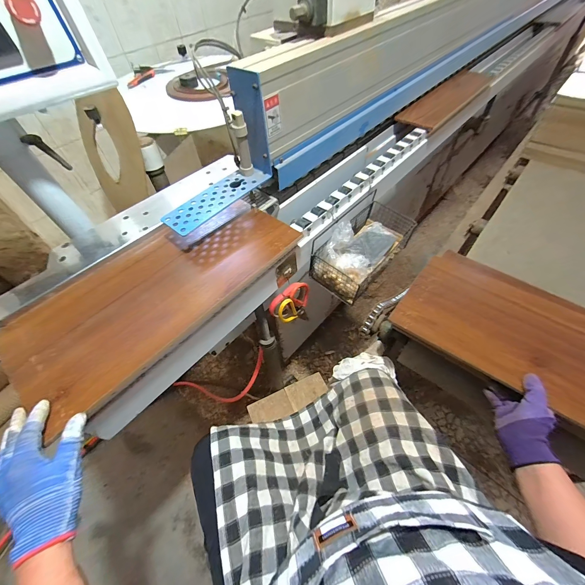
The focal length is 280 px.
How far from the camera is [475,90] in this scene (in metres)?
1.02

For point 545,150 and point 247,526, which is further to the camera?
point 545,150

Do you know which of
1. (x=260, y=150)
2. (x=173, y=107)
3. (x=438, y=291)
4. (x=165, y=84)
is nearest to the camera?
(x=260, y=150)

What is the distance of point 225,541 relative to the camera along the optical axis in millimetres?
441

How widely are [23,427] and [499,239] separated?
1.15 m

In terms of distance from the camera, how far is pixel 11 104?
1.440 ft

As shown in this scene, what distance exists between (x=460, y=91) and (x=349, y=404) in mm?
1119

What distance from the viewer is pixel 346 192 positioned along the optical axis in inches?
25.81

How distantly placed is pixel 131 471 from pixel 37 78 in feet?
4.62

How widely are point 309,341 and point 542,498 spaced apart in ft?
3.60

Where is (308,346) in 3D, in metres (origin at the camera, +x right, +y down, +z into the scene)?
(0.084, 0.282, 1.453)

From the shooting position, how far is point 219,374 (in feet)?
4.54

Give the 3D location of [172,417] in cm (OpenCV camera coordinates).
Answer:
(-61.9, 64.4, 142.2)

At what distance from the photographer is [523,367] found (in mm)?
514

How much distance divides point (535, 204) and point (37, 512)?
5.582 ft

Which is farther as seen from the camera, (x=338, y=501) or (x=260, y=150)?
(x=260, y=150)

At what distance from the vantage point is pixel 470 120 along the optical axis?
55.82 inches

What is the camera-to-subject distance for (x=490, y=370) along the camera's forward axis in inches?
20.09

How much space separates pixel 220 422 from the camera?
1.24 m

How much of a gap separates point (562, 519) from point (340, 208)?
0.62 metres

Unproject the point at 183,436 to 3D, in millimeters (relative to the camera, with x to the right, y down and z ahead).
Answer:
(-456, 602, 1161)

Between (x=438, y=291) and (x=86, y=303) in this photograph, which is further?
(x=438, y=291)

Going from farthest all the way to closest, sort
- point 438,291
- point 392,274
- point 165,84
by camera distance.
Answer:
point 392,274 → point 165,84 → point 438,291
